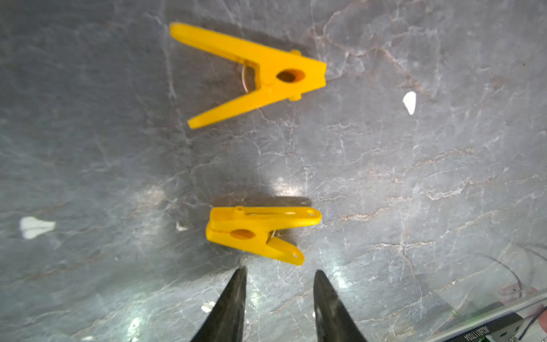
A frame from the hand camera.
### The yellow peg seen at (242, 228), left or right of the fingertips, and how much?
Left: 0.6 inches.

